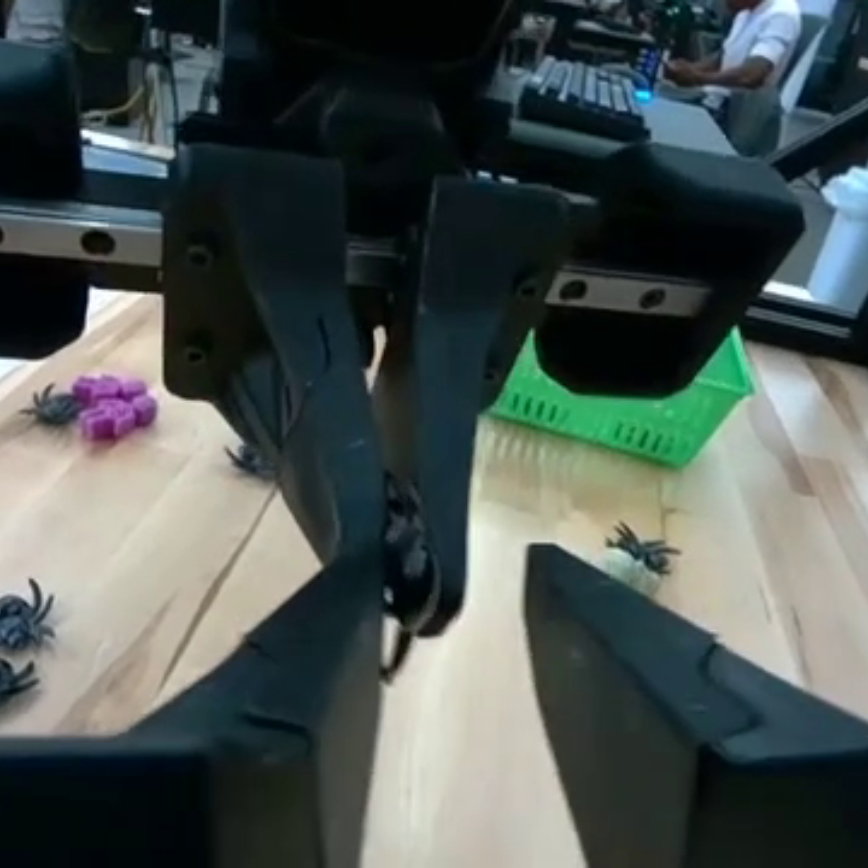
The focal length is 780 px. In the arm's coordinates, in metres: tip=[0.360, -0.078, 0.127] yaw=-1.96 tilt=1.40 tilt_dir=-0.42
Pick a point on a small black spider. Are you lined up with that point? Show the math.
Small black spider: pixel (654, 553)
Going straight down, the gripper lands at: (455, 584)
Error right in the image ≈ 0.133 m
Error up in the image ≈ 0.186 m
Image right, in the arm's axes = (cos(yaw), sin(yaw)) = (cos(-1.96), sin(-1.96)) = (-0.379, -0.925)
Image up, in the arm's axes = (-sin(yaw), cos(yaw)) = (0.925, -0.379)
Move = error right * image right + error up * image up = 0.133 * (-0.379, -0.925) + 0.186 * (0.925, -0.379) = (0.122, -0.194) m
Goal = tip + move = (0.360, -0.078) + (0.122, -0.194) = (0.482, -0.272) m
Distance to move = sqrt(0.122^2 + (-0.194)^2) = 0.229 m
Lined up (within 0.02 m)? 0.229 >= 0.02, so no
